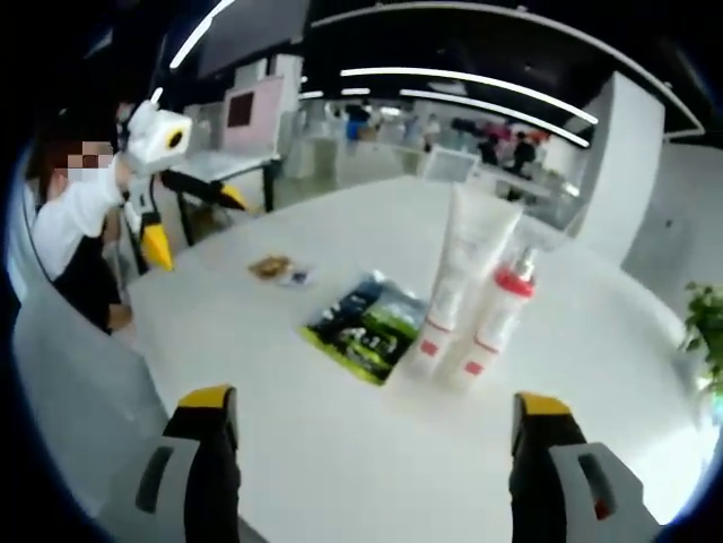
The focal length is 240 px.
Question: Taking 0.3 meters as the threshold, is the worktop at column 339, row 453 beyond it from the camera? Return a boolean.
Answer: false

Question: Report the depth value at point column 330, row 138.
Answer: 2.66 meters

Question: depth of point column 285, row 278
Answer: 0.35 meters

Question: Does point column 449, row 131 fall at a range of less than 2.4 meters from the camera? Return a boolean.
Answer: false

